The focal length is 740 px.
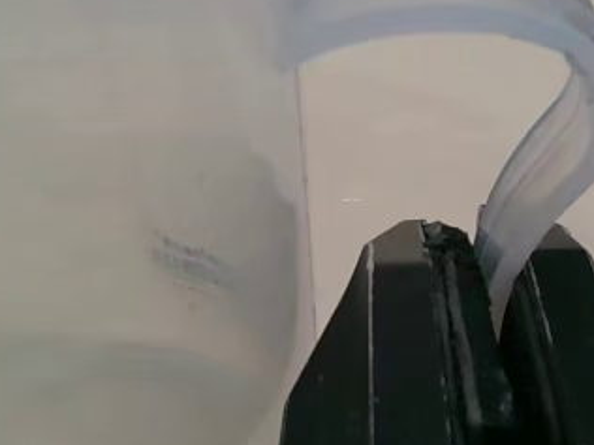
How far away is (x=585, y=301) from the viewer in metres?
0.06

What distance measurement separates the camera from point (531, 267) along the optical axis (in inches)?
2.66

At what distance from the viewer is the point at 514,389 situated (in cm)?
6.3

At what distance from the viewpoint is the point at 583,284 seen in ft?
0.22

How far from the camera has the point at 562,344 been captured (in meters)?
0.06

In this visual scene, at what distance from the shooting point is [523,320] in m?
0.06

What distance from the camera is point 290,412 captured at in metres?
0.06

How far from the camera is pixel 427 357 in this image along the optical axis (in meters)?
0.06
